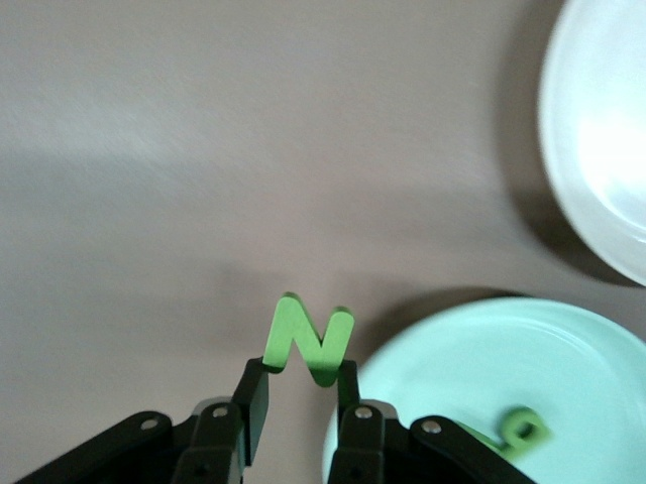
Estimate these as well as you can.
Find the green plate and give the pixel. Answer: 564,342
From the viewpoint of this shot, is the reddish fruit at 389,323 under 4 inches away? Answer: reddish fruit not found
